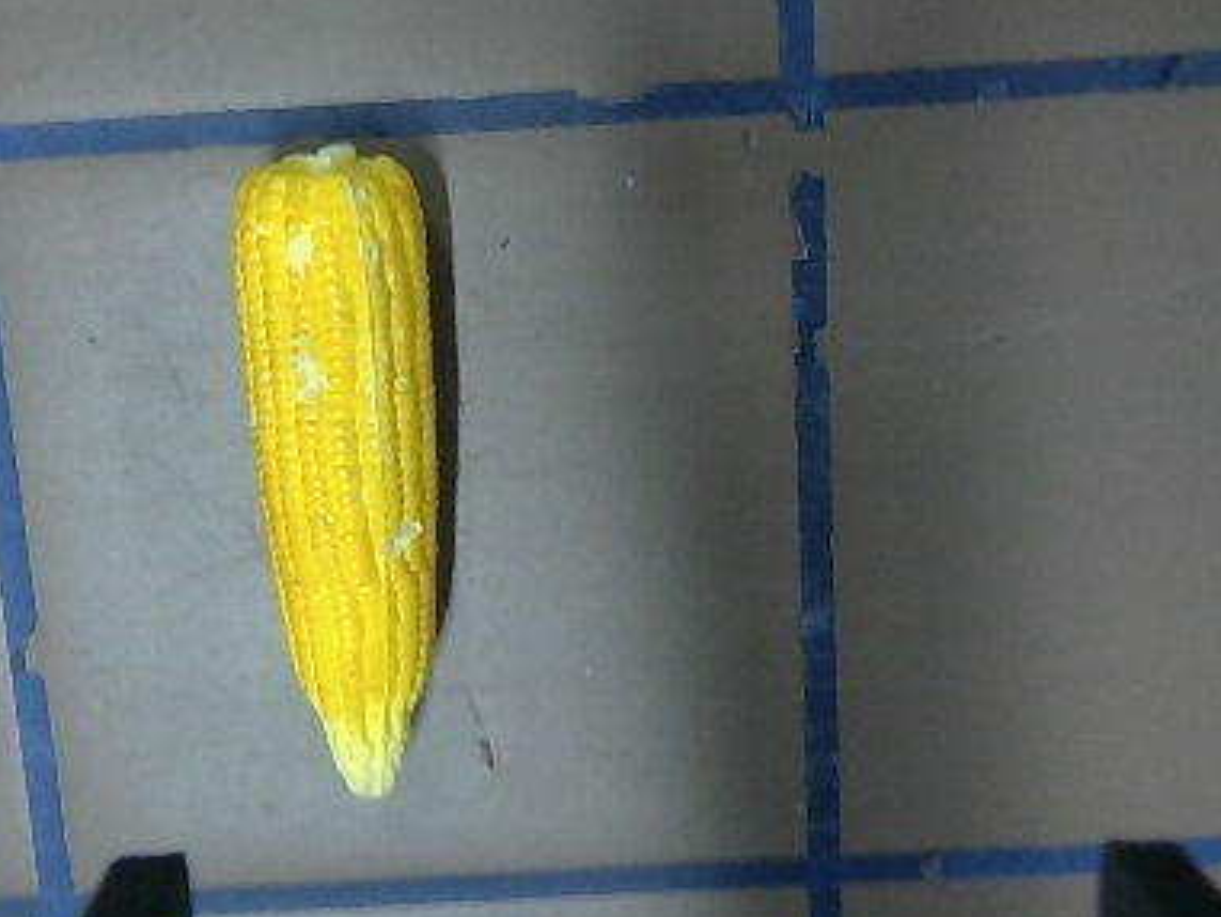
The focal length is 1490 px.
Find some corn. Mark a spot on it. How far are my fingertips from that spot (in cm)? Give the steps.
Where the fingertips would meet: at (633, 885), depth ≈ 16.0 cm
Corn: at (334, 296), depth ≈ 37.7 cm
Forward = object depth - fingertip depth = 37.7 - 16.0 = 21.7 cm
Right of the fingertips ≈ -5.9 cm
Down from the fingertips ≈ -7.2 cm
Total distance = √(forward² + right² + down²) = √(21.7² + (-5.9)² + (-7.2)²) = 23.6 cm
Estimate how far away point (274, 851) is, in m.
0.462
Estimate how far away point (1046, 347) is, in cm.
42.7
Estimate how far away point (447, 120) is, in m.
0.415
